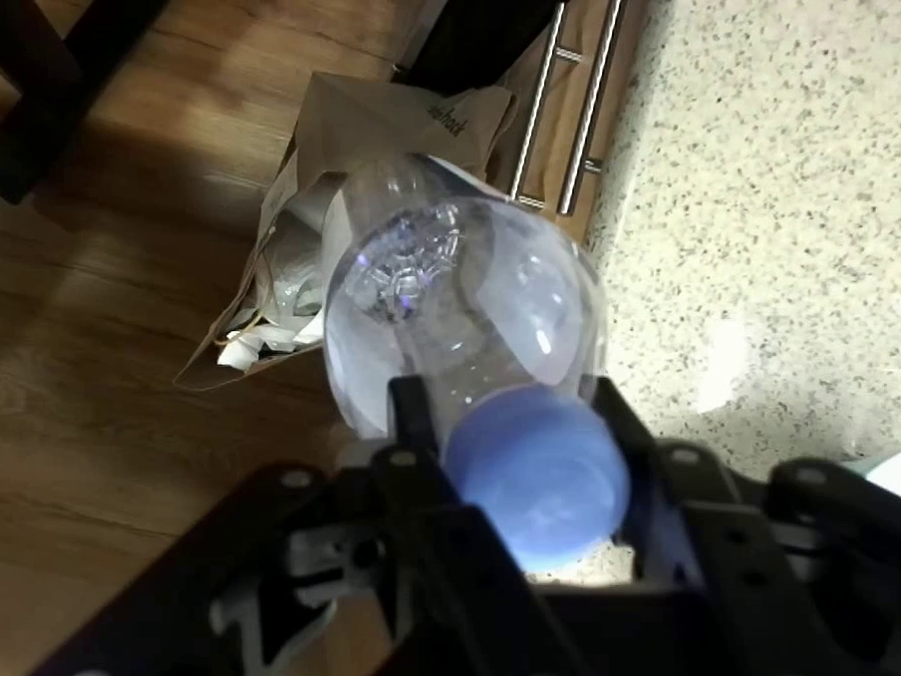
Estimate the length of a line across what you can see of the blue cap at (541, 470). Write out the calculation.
True size ≈ 3.4 cm
Opposite edges: (484, 401), (601, 541)
Size in pixels = √((601 - 484)² + (541 - 401)²) = 182 px
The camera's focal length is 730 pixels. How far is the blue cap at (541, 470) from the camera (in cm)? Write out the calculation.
Distance from the camera = focal length × true size / size in pixels = 730 × 3.4 / 182 = 13.6 cm
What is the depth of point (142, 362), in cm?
118.7
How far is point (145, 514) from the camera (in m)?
1.196
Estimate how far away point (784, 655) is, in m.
0.076
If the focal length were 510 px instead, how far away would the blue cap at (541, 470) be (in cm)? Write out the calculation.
Distance from the camera = focal length × true size / size in pixels = 510 × 3.4 / 182 = 9.5 cm
